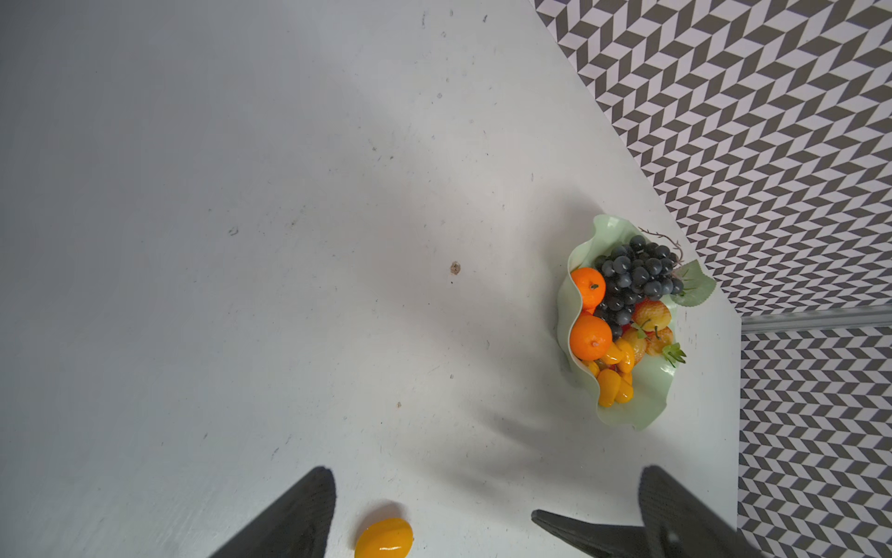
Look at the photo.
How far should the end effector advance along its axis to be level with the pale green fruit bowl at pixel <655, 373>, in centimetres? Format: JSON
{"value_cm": 24.9}

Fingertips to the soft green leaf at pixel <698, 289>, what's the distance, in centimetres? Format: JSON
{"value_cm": 38.6}

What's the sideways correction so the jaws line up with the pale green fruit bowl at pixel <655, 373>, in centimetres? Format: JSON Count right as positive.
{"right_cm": 23.4}

